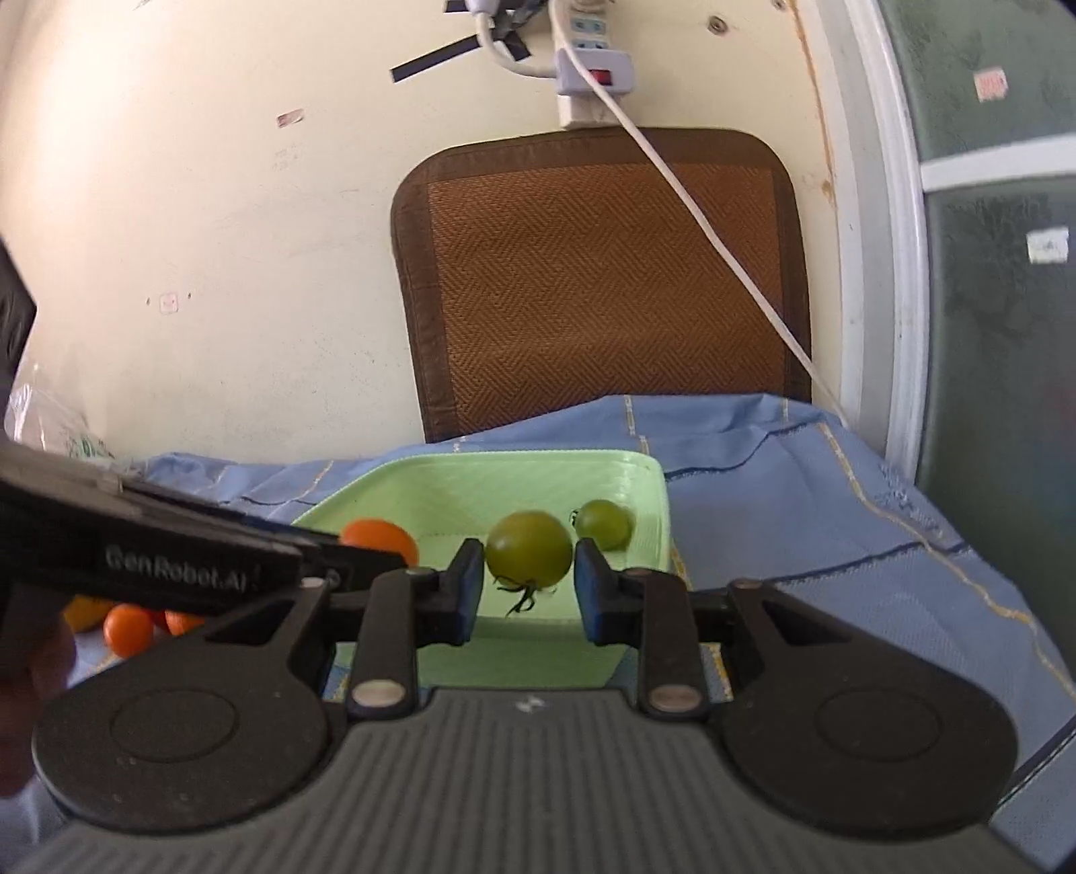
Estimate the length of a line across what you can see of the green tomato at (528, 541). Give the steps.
Actual size ≈ 2.2 cm
Endpoints: (528, 511), (528, 587)
Size in pixels = 587 − 511 = 76 px
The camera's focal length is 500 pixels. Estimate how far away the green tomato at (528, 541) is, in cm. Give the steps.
Depth = focal length × actual size / size in pixels = 500 × 2.2 / 76 = 14.5 cm
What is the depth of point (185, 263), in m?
0.466
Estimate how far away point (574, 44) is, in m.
0.345
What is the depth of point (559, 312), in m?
0.442
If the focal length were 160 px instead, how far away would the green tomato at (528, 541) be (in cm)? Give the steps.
Depth = focal length × actual size / size in pixels = 160 × 2.2 / 76 = 4.6 cm
